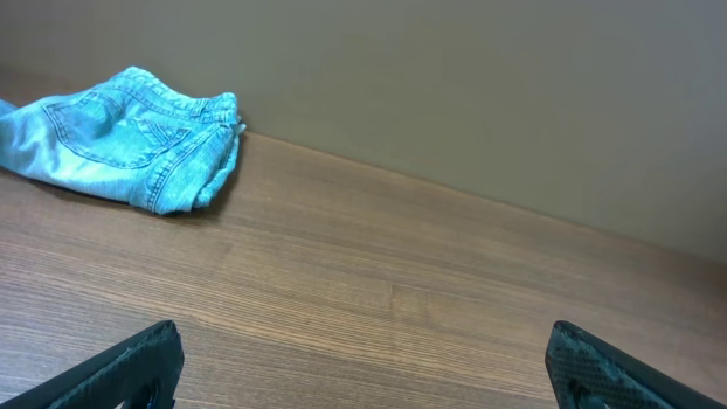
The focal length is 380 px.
Operator: Camera distance of the denim shorts at [123, 136]?
a) 265 millimetres
b) 163 millimetres
c) 708 millimetres
d) 434 millimetres
Robot: d
Operator: How far off is the surface at [375, 48] from whoever took this picture?
a) 522 millimetres
b) 823 millimetres
Robot: a
Operator: Camera distance of the surface at [13, 223]?
a) 311 millimetres
b) 524 millimetres
Robot: a
Operator: For this image, determine the depth of the surface at [208, 309].
a) 190 millimetres
b) 465 millimetres
c) 297 millimetres
Robot: c
